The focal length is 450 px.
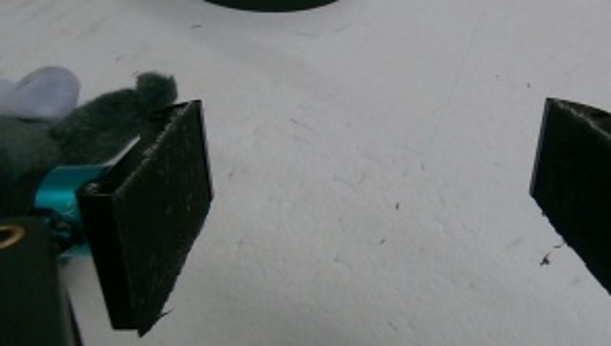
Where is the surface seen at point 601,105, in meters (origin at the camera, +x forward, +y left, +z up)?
(0.251, -0.173, 0.039)

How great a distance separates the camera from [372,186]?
0.200 metres

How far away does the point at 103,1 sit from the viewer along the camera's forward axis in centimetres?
26.5

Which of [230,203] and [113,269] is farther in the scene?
[230,203]

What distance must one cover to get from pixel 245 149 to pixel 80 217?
0.127 m

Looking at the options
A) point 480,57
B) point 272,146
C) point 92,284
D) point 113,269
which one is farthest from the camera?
point 480,57

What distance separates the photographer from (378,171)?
0.674 feet

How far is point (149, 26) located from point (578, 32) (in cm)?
28.1

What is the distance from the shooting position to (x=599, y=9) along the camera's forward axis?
0.322m

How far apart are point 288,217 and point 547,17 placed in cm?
25.0

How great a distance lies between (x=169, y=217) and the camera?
9.2 centimetres

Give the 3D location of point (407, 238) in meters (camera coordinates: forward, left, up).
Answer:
(0.185, -0.042, -0.027)

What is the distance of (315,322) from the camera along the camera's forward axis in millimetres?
161

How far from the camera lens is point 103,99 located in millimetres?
151

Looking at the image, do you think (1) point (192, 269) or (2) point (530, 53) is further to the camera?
(2) point (530, 53)

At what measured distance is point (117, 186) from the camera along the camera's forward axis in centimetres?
7.5

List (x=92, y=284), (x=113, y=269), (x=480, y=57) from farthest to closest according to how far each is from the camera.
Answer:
(x=480, y=57)
(x=92, y=284)
(x=113, y=269)

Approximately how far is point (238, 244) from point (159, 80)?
6.8 cm

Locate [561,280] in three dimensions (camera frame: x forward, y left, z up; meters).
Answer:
(0.179, -0.104, -0.044)

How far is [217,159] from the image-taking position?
202 millimetres

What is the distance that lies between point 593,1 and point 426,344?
0.314 m

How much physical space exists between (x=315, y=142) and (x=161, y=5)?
0.445ft

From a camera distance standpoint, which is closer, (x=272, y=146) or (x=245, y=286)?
(x=245, y=286)
